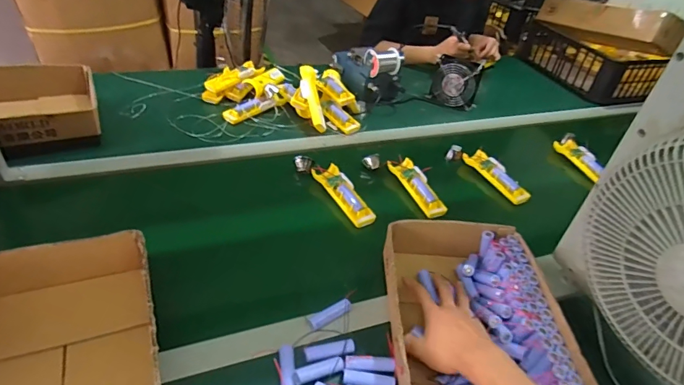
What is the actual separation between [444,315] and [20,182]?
0.76 metres

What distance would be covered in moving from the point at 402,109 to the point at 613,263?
0.71 metres

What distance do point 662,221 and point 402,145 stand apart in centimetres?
63.1

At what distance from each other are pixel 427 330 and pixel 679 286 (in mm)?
283

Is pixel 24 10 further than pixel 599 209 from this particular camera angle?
Yes

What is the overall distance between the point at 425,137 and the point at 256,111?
0.41 m

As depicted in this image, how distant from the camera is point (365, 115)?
43.78 inches

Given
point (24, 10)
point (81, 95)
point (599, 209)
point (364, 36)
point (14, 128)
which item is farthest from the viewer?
point (24, 10)

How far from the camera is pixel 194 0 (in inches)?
48.62

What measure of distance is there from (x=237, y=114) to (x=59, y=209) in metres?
0.42

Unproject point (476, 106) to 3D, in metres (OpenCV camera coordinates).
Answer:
(0.374, -0.238, 1.198)

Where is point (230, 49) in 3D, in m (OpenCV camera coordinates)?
(-0.329, -0.424, 1.278)

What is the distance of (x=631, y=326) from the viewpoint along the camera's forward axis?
1.776 ft

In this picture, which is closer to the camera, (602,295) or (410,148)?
(602,295)

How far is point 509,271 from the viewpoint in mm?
634

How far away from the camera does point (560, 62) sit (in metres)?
1.45

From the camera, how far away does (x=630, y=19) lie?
121.1 cm

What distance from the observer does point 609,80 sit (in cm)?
128.2

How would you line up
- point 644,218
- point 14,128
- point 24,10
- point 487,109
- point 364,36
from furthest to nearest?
point 24,10 > point 364,36 > point 487,109 > point 14,128 > point 644,218

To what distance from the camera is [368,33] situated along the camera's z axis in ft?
4.53

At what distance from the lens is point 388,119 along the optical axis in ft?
3.75

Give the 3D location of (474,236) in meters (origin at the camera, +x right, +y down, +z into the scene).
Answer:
(0.218, 0.072, 0.708)

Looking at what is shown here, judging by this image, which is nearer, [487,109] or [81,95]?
[81,95]
